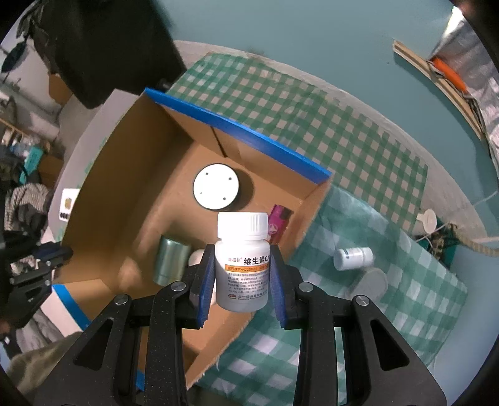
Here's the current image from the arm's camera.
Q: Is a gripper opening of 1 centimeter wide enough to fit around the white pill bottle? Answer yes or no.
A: No
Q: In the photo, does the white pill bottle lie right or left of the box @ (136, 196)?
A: Right
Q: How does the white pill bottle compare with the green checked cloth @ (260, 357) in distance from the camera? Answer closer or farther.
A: Closer
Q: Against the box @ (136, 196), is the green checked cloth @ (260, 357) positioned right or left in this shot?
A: Right
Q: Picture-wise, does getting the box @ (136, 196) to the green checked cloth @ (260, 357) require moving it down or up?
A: Down
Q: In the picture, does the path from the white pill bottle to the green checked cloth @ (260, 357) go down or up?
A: Down
